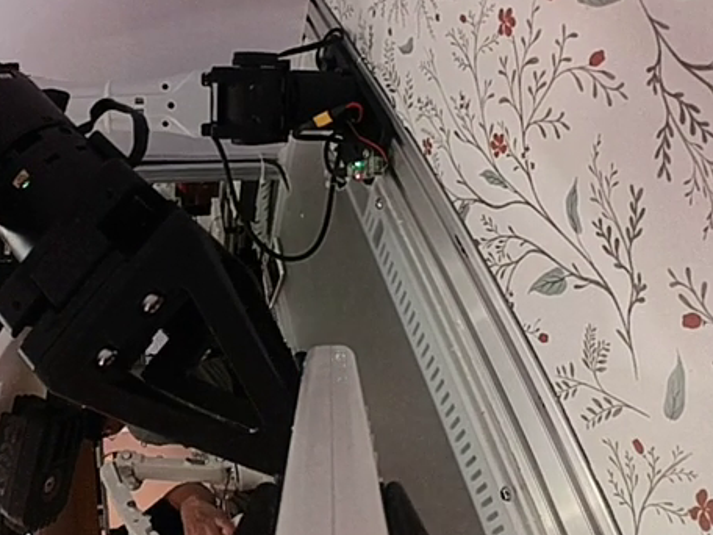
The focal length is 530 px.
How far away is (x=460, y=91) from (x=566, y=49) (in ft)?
0.357

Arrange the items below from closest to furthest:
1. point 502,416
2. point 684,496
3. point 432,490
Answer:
point 684,496
point 502,416
point 432,490

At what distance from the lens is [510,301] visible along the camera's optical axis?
1.061 feet

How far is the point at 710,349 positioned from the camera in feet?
0.622

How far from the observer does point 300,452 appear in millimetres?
92

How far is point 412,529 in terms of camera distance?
0.253 feet

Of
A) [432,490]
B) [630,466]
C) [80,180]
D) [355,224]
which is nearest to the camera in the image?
[80,180]

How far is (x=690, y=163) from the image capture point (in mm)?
193

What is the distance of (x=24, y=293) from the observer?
0.137 metres

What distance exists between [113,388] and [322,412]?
2.66 inches

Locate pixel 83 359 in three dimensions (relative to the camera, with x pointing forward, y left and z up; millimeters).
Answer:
(136, 76, -27)

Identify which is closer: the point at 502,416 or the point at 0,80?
the point at 0,80

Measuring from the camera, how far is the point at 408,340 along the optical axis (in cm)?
45.9

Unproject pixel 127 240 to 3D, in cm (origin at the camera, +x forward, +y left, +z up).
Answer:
(15.5, 7.1, 0.8)

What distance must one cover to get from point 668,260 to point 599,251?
44 millimetres

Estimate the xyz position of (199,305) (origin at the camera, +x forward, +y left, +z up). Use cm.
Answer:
(14.4, 4.3, -1.1)

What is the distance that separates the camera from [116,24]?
584 millimetres

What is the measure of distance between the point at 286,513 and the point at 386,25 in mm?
456

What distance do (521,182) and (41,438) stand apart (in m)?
0.280

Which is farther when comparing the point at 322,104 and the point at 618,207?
the point at 322,104

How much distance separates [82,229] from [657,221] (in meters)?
0.227

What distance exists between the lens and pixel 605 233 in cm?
24.5

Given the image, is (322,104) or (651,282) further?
(322,104)
